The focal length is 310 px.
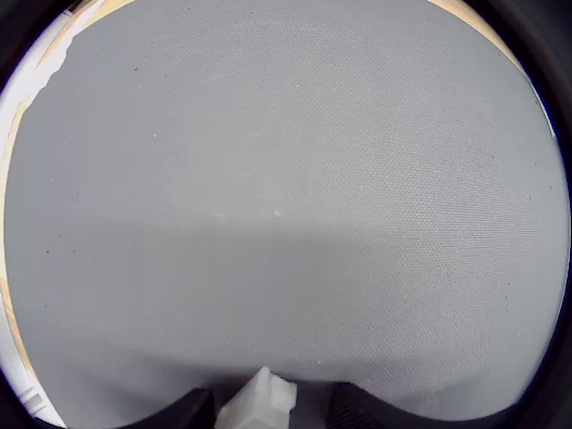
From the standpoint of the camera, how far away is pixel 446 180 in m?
0.074

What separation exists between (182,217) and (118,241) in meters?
0.024

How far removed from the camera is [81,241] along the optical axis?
81 millimetres

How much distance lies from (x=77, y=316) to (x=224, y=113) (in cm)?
8.9

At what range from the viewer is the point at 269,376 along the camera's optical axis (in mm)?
73

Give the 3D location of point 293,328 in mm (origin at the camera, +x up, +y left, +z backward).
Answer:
(-30, -2, -76)

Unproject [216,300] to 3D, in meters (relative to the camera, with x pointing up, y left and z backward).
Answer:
(-0.023, 0.018, -0.077)

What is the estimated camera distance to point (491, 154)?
72 mm

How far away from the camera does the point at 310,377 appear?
75 mm

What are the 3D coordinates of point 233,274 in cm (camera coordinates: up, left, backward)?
(-1.5, 1.3, -7.7)

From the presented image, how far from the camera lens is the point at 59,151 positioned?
83 millimetres

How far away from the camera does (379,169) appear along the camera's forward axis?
7.5 centimetres

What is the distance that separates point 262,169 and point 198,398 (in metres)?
0.062

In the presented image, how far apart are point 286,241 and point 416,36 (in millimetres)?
88

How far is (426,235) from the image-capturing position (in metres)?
0.074

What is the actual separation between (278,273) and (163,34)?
0.093 m

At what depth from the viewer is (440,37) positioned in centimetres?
7.4

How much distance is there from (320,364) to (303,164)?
0.054 m
